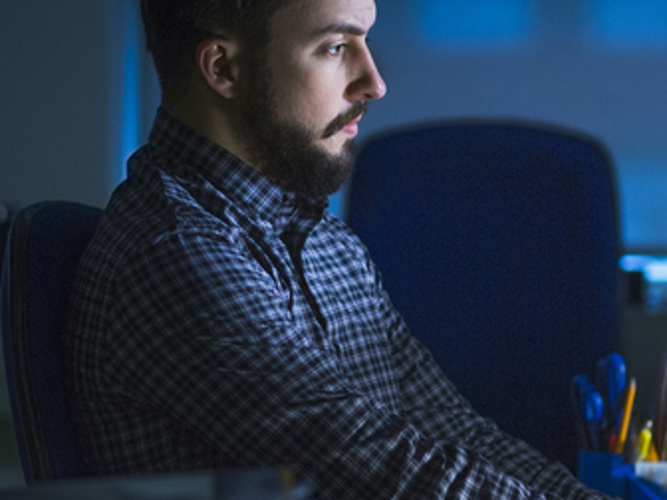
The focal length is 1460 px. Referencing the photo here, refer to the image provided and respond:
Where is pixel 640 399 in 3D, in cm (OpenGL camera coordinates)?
(50, -24, -239)

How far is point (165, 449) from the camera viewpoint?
1.24 m

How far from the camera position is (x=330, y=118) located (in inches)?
56.5

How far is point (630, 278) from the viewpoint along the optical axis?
8.87 ft

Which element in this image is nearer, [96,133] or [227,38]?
[227,38]

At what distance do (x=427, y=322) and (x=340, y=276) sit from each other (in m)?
0.46

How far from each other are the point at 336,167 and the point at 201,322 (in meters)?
0.31

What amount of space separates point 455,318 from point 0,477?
113cm

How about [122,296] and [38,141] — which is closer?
[122,296]

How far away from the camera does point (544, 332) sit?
2003 mm

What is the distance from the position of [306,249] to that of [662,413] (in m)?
0.56

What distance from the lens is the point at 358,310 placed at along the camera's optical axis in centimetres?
157

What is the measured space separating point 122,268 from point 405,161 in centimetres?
82

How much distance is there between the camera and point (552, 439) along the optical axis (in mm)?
2016

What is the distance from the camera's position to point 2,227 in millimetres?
2624

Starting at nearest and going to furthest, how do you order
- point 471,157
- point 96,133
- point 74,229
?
1. point 74,229
2. point 471,157
3. point 96,133

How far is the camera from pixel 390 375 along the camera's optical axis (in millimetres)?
1604

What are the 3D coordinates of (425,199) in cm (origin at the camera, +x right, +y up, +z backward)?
(13, 7, -200)

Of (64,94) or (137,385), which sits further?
(64,94)

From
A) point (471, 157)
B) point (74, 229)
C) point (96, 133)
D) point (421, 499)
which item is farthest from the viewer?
point (96, 133)

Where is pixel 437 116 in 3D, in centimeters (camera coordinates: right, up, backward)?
(21, 27, -294)

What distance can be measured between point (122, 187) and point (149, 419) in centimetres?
27

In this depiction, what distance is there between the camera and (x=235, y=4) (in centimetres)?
140
